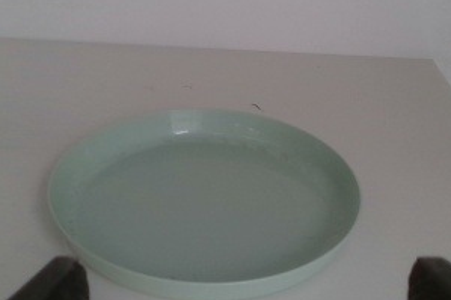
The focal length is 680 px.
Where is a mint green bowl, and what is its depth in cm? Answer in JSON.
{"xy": [204, 198], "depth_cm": 42.8}
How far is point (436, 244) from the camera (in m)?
0.399
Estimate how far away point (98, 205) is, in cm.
41.4
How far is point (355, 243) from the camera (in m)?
0.398
